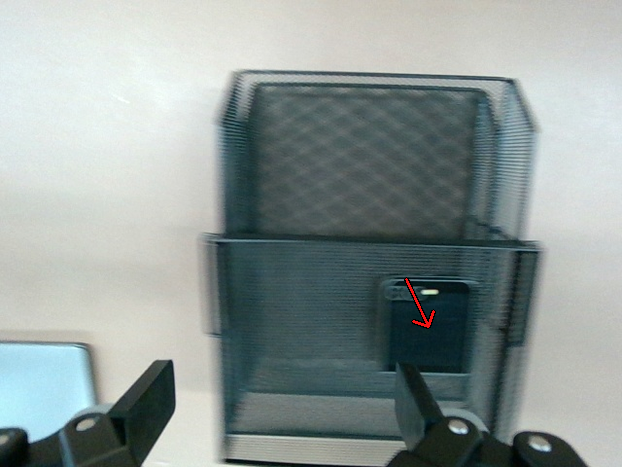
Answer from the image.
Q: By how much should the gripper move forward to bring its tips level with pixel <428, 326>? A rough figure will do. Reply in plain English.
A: Projected onto the approach axis, the distance from the fingertips to pixel <428, 326> comes to 131mm.
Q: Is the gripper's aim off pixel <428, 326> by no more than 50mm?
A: no
